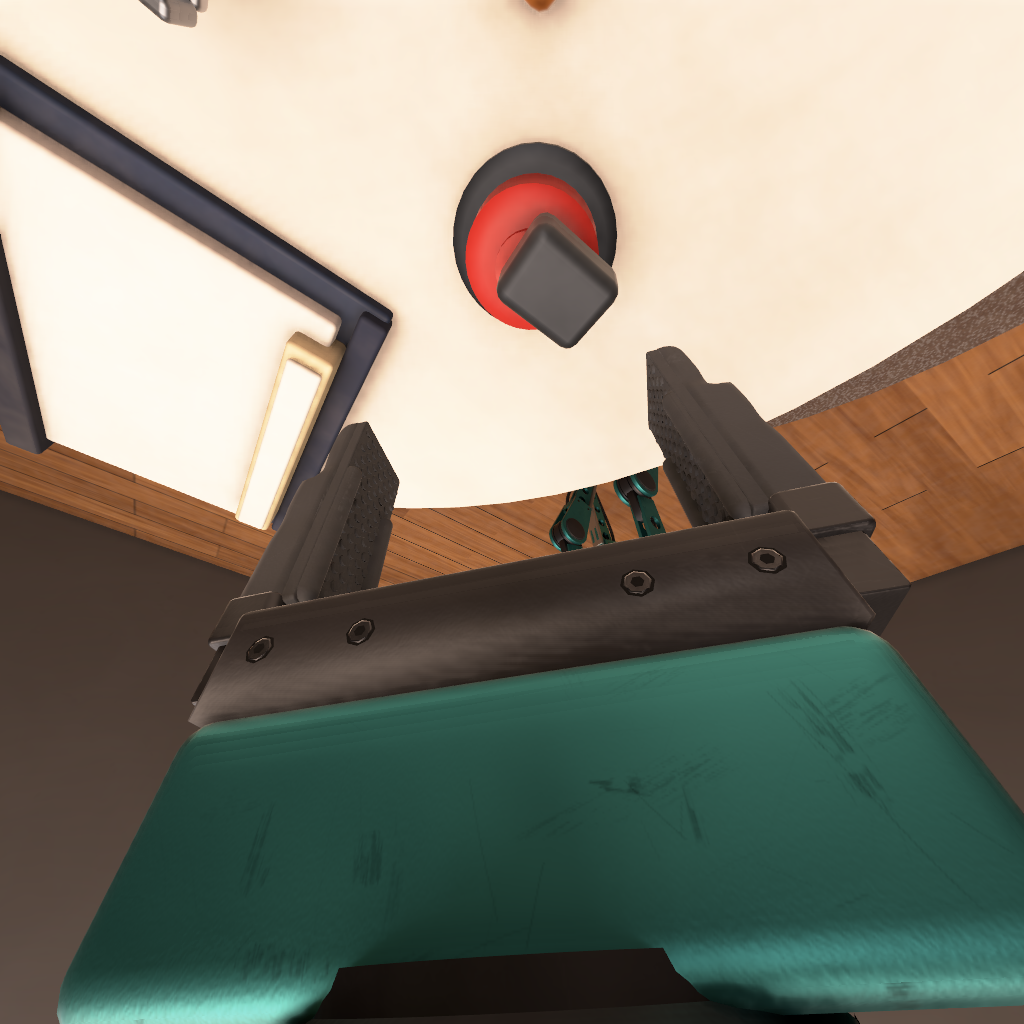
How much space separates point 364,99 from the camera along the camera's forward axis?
242 mm

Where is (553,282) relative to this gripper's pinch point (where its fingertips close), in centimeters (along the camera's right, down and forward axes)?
(2.3, -9.5, 8.5)

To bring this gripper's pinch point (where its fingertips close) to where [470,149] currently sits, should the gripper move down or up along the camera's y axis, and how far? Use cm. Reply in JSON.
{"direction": "up", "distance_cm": 18.5}

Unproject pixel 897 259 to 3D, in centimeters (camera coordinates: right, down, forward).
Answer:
(25.2, -16.5, 27.8)

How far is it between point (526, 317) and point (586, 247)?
0.160 feet

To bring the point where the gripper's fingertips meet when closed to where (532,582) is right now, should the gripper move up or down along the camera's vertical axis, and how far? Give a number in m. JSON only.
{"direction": "down", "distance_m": 0.042}

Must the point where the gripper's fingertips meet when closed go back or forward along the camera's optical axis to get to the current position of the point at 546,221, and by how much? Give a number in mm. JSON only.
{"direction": "forward", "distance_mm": 72}

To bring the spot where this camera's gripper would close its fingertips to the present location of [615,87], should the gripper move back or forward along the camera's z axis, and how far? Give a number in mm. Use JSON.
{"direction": "forward", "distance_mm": 79}

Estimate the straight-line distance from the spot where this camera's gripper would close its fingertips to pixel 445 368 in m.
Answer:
0.24

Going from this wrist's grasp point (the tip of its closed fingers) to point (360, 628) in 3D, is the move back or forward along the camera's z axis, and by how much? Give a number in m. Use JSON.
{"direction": "back", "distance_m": 0.083}

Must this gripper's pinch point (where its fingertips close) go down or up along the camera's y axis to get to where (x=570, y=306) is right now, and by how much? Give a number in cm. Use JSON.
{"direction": "up", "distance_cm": 8.6}

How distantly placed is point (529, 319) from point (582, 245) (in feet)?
0.15

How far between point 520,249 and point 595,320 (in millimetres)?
57

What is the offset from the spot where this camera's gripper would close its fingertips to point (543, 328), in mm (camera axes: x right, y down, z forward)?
(19, -79, 106)

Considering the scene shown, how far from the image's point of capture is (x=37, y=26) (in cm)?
23.1

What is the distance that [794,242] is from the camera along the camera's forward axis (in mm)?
276

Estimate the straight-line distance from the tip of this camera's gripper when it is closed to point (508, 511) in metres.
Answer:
1.50

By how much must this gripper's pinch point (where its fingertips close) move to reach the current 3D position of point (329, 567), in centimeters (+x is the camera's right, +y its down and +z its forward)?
(-4.5, 4.5, -4.3)

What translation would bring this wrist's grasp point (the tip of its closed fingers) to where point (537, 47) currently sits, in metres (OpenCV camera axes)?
(0.014, -0.210, 0.071)

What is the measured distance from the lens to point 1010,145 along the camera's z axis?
23.4 centimetres
